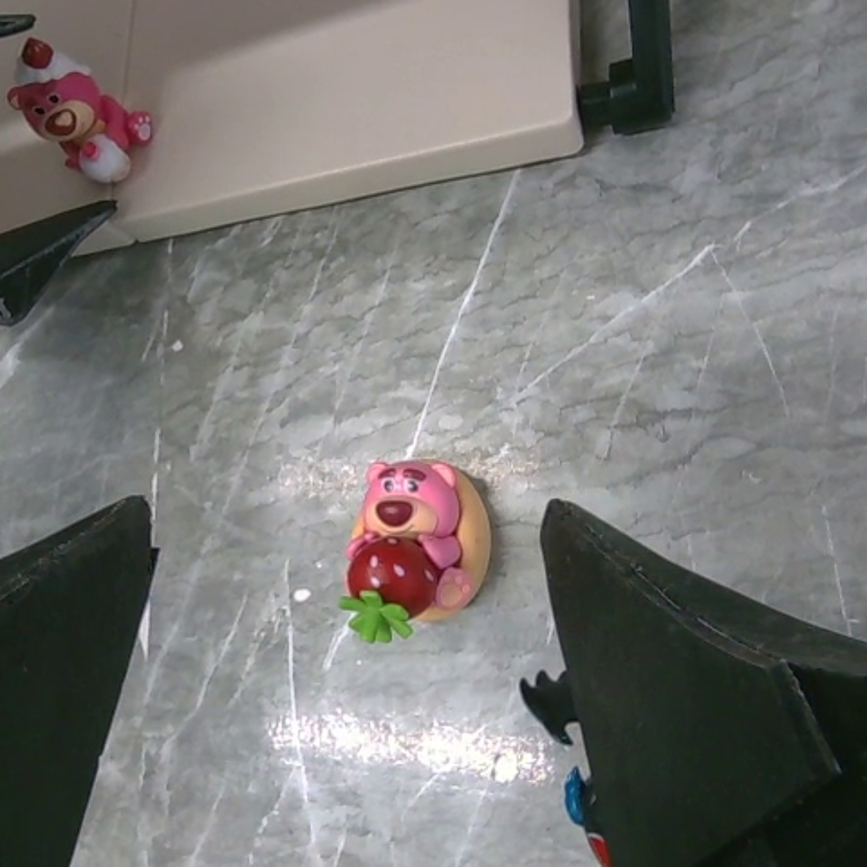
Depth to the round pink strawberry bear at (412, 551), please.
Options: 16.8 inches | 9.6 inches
9.6 inches
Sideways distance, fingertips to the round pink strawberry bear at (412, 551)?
right: 0.8 inches
